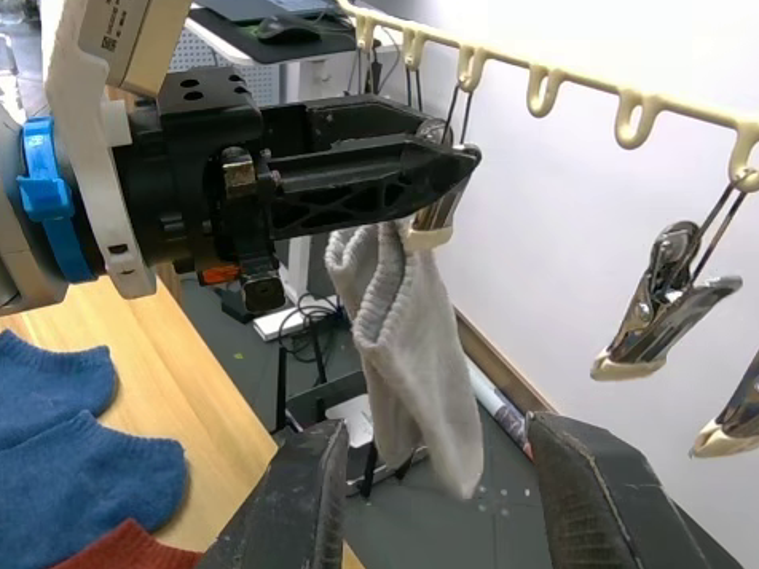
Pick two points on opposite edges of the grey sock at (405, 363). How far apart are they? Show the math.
Actual span ~ 5.4 cm
Edges: (364, 375), (461, 348)
Span in pixels = sqrt((461 - 364)**2 + (375 - 348)**2) = 101 px
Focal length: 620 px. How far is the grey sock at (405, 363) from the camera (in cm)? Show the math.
Depth = focal length * actual span / span in pixels = 620 * 5.4 / 101 = 33.1 cm
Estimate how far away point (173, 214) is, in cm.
19.4
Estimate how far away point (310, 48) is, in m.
1.026
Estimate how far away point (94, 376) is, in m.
0.414
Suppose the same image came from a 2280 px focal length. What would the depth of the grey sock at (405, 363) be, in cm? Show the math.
Depth = focal length * actual span / span in pixels = 2280 * 5.4 / 101 = 121.9 cm
